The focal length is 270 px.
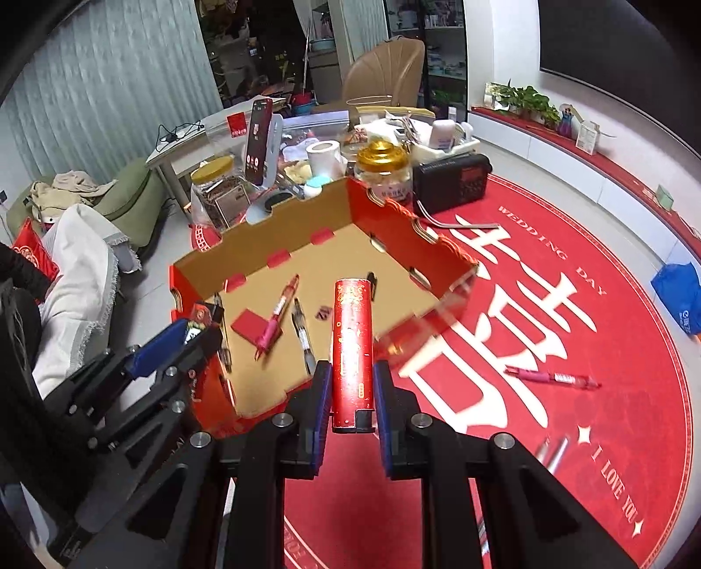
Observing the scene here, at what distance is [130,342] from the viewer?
3.035 ft

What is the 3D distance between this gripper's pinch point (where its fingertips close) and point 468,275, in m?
0.158

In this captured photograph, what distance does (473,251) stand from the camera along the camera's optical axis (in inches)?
14.69

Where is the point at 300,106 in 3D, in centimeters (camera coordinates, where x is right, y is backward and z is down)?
(-68.1, -281.1, -250.8)

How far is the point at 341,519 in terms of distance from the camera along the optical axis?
189 millimetres

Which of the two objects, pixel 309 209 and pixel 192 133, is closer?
pixel 309 209

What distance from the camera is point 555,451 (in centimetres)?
18.6

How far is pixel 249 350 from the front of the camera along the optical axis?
313 millimetres

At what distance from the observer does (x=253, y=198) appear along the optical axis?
1.896ft

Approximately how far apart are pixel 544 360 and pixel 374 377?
0.859 ft

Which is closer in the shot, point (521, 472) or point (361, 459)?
point (521, 472)

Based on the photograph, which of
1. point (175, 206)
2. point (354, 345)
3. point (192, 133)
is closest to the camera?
point (354, 345)

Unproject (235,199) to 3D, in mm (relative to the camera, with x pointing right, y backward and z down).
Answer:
(-268, -547, -228)

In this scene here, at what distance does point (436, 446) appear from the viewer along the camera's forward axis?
0.064 meters

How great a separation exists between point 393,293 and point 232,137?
0.555 meters

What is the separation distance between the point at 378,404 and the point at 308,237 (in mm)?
360

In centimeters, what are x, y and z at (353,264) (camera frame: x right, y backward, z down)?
(0.0, -38.2, -5.0)

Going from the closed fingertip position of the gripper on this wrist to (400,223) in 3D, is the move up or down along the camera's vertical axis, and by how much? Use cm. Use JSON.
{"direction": "up", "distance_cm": 13.0}

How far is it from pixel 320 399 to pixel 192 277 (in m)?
0.341

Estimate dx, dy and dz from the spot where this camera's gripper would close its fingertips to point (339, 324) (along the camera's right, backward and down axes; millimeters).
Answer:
(-8, -3, -24)

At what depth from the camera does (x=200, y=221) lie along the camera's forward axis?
0.667 meters

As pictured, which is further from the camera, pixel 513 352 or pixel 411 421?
pixel 513 352

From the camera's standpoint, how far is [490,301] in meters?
0.315

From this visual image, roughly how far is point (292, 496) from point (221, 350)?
0.638ft

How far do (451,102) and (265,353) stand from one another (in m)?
2.281

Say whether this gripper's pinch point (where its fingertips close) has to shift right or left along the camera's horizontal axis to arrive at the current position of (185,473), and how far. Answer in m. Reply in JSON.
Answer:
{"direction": "left", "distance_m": 0.047}

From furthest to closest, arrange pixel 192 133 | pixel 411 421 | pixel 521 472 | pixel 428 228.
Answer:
pixel 192 133 → pixel 428 228 → pixel 411 421 → pixel 521 472
